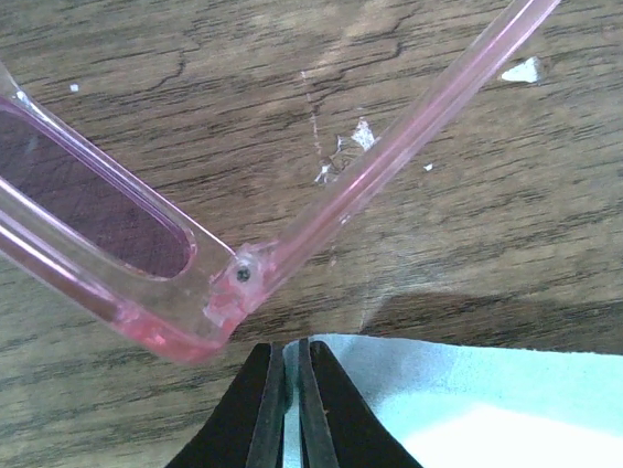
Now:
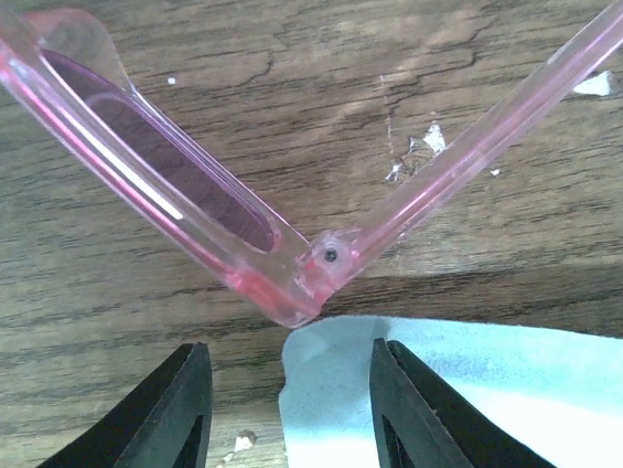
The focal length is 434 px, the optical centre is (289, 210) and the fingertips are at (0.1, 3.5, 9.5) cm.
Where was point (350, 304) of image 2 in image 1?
[287, 315]
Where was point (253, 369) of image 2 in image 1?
[189, 392]
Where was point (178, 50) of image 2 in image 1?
[78, 53]
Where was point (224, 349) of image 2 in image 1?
[157, 373]
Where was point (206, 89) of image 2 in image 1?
[114, 96]
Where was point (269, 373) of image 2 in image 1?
[207, 395]
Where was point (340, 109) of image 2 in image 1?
[261, 110]
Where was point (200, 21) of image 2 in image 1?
[101, 20]
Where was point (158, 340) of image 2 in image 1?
[83, 370]
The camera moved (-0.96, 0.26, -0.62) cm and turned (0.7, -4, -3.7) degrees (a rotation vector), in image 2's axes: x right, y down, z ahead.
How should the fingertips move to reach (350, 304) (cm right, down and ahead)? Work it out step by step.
Match in image 1: (287, 315)
Lens distortion: small
Without the rotation = (287, 315) rotated by (-0.7, 4, 3.7) degrees = (310, 321)
Shift in x = 310 - 350 = -40 px
Pixels from centre = 310 - 289 = 21 px
Depth = (focal length * move right - pixels from centre * move ahead) / shift = (434 * (-0.96) - 21 * (-0.62)) / (-40) = (-416.64 - (-13.02)) / (-40) = -403.62 / (-40) = 10.1 cm
Right of the camera = (x - centre x) * depth / focal length = (350 - 289) * 10.1 / 434 = 1.4 cm
Down from the camera = (y - centre y) * depth / focal length = (304 - 210) * 10.1 / 434 = 2.2 cm
From the fingertips = (right, down, depth) - fingertips = (1.4, 2.2, 10.1) - (0.1, 3.5, 9.5) = (1.3, -1.3, 0.6) cm
Between the fingers? maybe
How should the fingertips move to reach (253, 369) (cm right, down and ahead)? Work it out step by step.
Match in image 1: (189, 392)
Lens distortion: small
Without the rotation = (189, 392) rotated by (-0.7, 4, 3.7) degrees = (208, 390)
Shift in x = 208 - 253 = -45 px
Pixels from centre = 208 - 289 = -81 px
Depth = (focal length * move right - pixels from centre * move ahead) / shift = (434 * (-0.96) - (-81) * (-0.62)) / (-45) = (-416.64 - 50.22) / (-45) = -466.86 / (-45) = 10.4 cm
Right of the camera = (x - centre x) * depth / focal length = (253 - 289) * 10.4 / 434 = -0.9 cm
Down from the camera = (y - centre y) * depth / focal length = (369 - 210) * 10.4 / 434 = 3.8 cm
From the fingertips = (right, down, depth) - fingertips = (-0.9, 3.8, 10.4) - (0.1, 3.5, 9.5) = (-1.0, 0.3, 0.9) cm
Between the fingers? maybe
